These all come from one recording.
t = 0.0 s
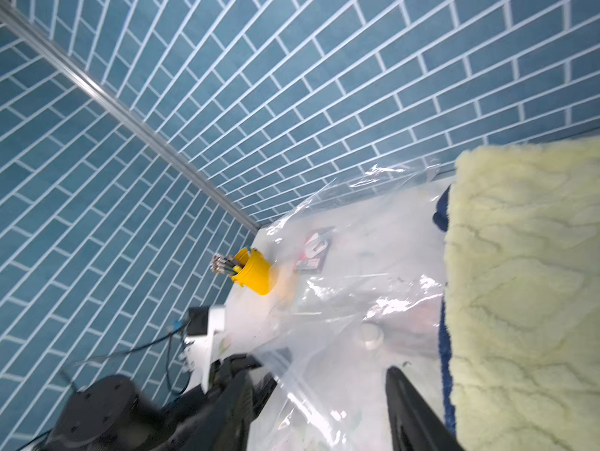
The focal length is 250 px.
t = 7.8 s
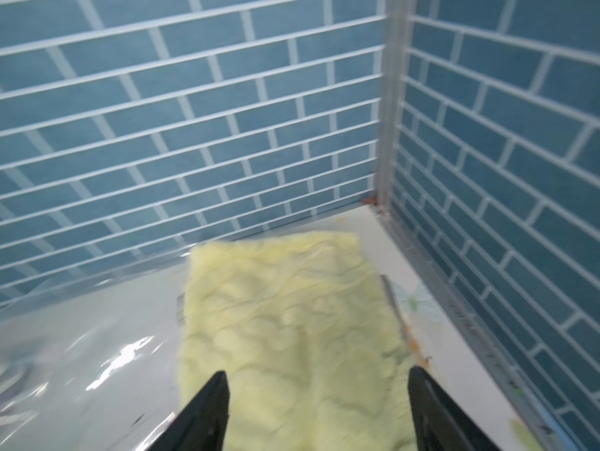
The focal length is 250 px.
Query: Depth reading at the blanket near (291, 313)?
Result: 26.6 centimeters
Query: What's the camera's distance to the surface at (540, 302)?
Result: 30.8 centimeters
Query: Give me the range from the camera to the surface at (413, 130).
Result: 47.4 centimeters
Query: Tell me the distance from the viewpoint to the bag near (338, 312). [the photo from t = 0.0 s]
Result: 54.9 centimeters
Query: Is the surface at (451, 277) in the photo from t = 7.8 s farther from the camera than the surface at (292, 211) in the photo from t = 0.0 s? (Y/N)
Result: N
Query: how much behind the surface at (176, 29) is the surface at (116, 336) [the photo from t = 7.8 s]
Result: 11.2 centimeters
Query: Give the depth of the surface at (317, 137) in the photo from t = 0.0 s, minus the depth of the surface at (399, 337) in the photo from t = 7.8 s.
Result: 39.8 centimeters
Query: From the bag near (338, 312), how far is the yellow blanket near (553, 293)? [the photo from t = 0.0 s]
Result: 39.4 centimeters
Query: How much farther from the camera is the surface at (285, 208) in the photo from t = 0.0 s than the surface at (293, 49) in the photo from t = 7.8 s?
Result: 52.2 centimeters
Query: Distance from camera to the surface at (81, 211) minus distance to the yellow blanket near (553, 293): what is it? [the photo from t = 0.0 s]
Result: 49.6 centimeters
